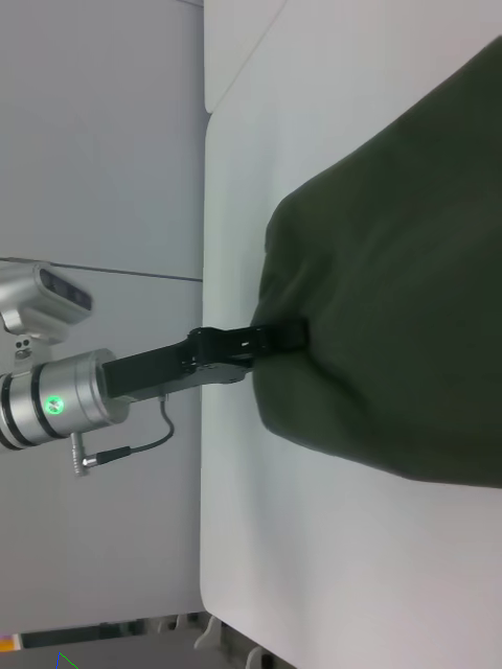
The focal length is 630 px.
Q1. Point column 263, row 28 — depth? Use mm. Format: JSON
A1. {"estimate_mm": 664}

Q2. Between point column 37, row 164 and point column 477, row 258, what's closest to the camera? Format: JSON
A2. {"estimate": "point column 477, row 258"}

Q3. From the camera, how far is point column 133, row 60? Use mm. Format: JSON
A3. {"estimate_mm": 831}

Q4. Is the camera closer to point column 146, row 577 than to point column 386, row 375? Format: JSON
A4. {"estimate": false}

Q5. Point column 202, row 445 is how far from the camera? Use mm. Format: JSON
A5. {"estimate_mm": 749}

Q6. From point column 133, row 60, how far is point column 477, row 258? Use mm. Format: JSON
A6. {"estimate_mm": 670}

